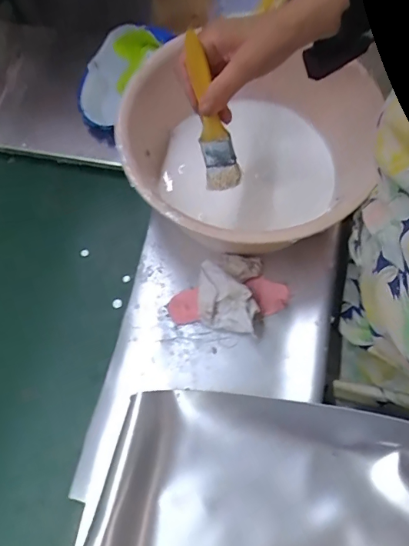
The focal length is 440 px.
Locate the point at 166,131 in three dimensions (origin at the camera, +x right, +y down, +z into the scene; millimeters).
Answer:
(-52, -195, 599)

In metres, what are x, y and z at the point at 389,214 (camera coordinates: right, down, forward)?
(0.156, -0.050, 0.367)

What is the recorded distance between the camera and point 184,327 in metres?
0.544

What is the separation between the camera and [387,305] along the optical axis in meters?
0.347

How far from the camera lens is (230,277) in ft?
1.704

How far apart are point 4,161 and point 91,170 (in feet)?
0.473

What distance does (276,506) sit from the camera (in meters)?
0.452

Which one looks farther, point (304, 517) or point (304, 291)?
point (304, 291)

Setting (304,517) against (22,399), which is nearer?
(304,517)

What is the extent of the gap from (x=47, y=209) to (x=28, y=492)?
14.88 inches

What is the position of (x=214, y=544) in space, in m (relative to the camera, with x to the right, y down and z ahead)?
(0.011, 0.277, 0.444)

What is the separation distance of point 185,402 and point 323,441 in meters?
0.156

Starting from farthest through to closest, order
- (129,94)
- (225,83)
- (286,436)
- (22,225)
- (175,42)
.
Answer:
(22,225) → (175,42) → (129,94) → (286,436) → (225,83)

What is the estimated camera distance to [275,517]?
448 millimetres

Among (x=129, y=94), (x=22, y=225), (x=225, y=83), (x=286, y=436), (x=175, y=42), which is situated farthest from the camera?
(x=22, y=225)

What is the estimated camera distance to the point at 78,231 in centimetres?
64.7

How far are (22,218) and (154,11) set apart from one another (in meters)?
0.555

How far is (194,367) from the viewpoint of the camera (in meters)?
0.526

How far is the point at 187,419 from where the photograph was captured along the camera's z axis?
1.634 ft

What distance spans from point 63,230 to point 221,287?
0.274 meters

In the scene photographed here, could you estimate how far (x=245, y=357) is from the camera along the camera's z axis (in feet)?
1.727

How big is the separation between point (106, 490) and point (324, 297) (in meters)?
0.332

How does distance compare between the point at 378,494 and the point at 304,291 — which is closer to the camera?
the point at 378,494
